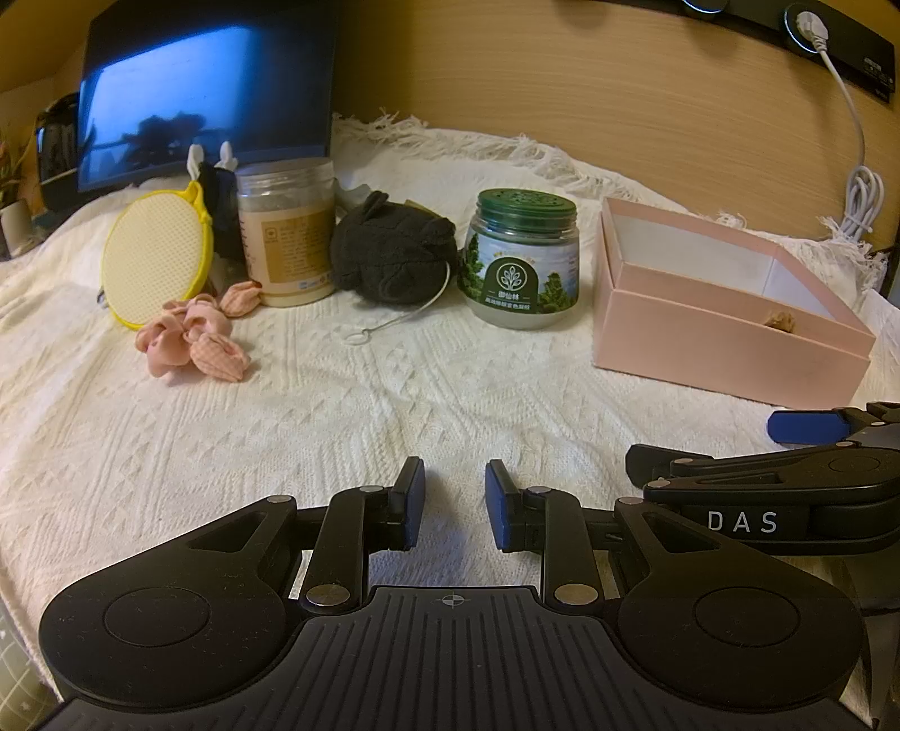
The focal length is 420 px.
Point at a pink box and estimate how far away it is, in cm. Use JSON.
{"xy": [685, 290], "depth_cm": 20.1}
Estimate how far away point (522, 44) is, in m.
0.37
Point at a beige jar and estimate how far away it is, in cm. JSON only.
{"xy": [286, 201], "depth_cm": 24.6}
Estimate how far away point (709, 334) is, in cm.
20.5
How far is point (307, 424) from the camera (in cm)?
18.7
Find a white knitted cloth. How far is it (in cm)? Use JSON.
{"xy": [117, 460], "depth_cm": 15.5}
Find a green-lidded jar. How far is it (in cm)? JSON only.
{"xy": [517, 280], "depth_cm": 25.3}
